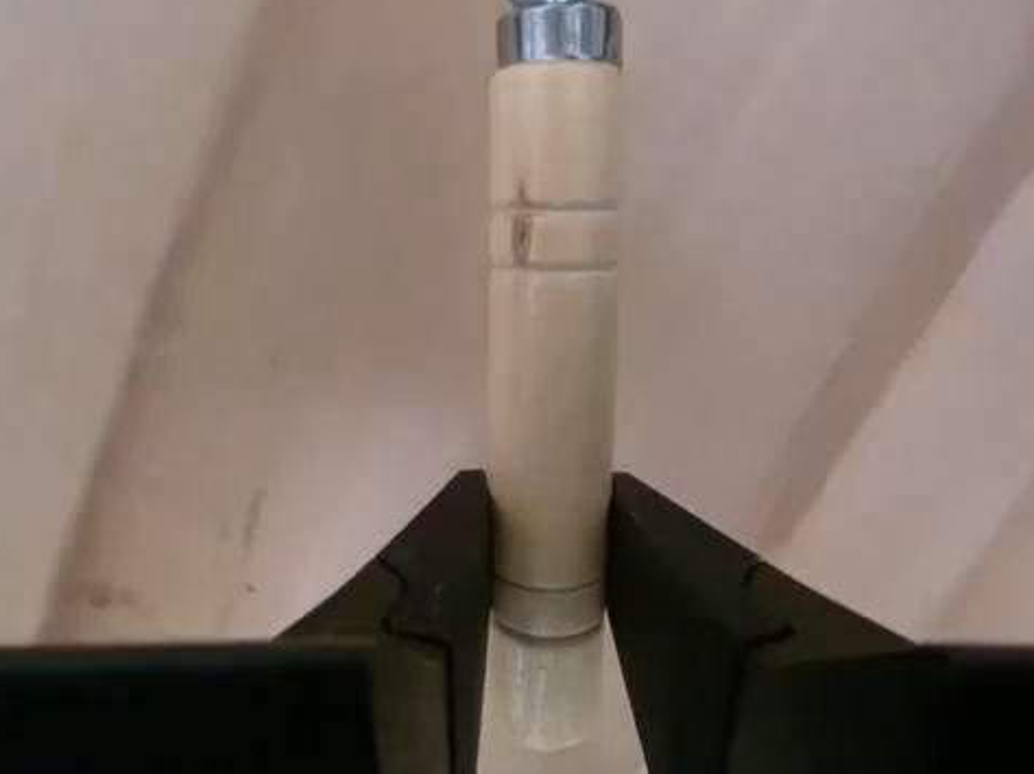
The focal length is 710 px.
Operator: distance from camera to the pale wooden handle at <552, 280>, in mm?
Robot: Roughly 86mm from the viewpoint.
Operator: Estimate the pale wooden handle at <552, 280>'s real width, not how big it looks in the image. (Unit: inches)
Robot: Something like 0.6in.
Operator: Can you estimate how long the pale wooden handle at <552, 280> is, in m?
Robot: It measures roughly 0.072m.
